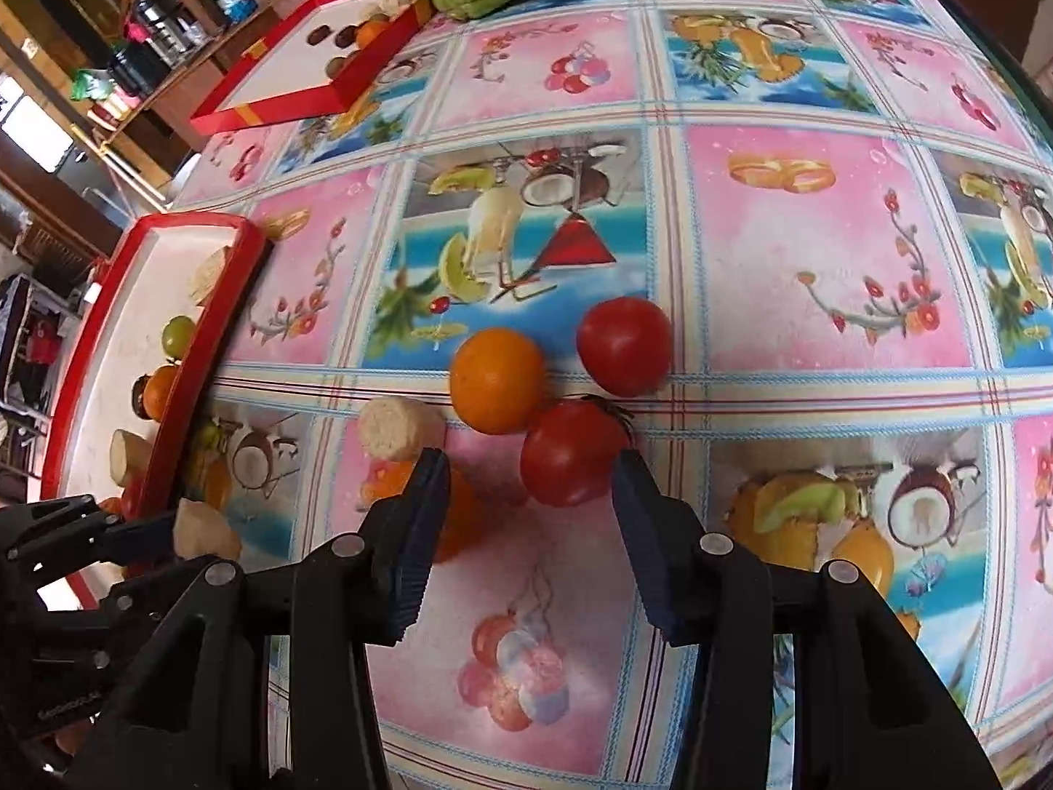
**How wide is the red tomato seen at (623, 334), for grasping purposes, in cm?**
Probably around 3 cm.

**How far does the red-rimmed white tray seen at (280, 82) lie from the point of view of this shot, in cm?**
I'd estimate 36 cm.

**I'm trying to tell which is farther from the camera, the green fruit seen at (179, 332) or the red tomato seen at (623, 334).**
the green fruit

